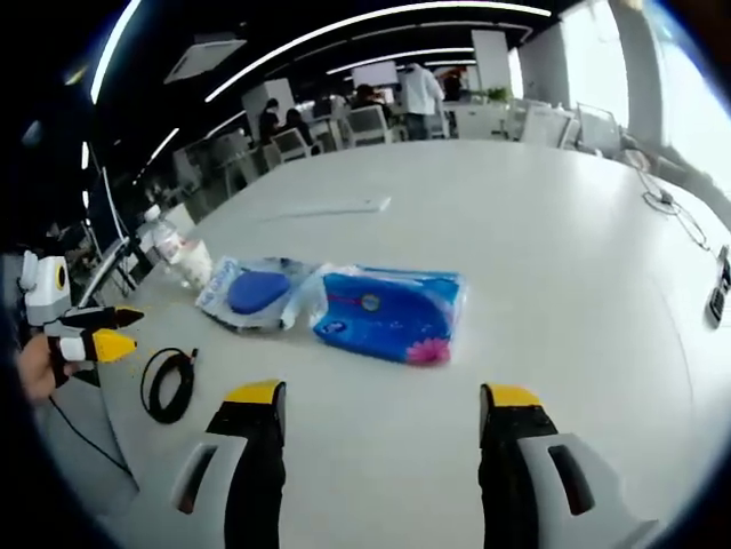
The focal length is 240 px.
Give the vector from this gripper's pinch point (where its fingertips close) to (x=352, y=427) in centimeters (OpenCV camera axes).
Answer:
(-3.2, 5.8, 3.2)

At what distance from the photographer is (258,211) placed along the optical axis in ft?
1.89

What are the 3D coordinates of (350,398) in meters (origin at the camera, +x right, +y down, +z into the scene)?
(-0.024, 0.097, 0.179)

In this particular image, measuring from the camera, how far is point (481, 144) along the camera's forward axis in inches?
26.56

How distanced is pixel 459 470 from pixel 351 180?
60.5 centimetres

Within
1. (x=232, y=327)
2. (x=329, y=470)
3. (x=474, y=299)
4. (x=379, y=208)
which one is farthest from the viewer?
(x=379, y=208)

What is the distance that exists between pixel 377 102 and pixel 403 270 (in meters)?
2.67

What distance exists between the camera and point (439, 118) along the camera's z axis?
7.409ft

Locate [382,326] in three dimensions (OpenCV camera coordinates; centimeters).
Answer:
(0.2, 4.3, 21.9)

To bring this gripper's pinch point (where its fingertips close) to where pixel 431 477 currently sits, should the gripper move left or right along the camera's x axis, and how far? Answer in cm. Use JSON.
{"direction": "right", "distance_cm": 2.4}

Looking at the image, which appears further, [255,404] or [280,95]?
[280,95]

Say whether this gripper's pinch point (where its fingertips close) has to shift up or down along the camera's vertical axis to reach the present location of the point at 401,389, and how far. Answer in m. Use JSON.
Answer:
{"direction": "down", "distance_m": 0.032}

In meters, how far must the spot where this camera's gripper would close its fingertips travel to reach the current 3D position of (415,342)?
0.07

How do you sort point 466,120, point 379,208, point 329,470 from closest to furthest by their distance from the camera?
1. point 329,470
2. point 379,208
3. point 466,120

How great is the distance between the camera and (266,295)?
28.1 cm

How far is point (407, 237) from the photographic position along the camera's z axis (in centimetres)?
33.1

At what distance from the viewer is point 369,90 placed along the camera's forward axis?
2126mm

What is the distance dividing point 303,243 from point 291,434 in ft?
0.96

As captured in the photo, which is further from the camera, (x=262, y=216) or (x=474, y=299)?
(x=262, y=216)

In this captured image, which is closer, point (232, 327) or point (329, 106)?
point (232, 327)

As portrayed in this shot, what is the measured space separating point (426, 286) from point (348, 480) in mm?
173

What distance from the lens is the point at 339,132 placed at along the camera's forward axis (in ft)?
10.85

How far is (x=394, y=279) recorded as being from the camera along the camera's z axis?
224 mm

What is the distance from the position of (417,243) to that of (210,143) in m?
5.39

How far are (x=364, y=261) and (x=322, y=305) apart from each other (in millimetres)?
94

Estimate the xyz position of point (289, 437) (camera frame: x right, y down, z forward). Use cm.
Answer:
(-7.4, 13.0, 15.7)

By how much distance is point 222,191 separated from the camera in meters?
3.92
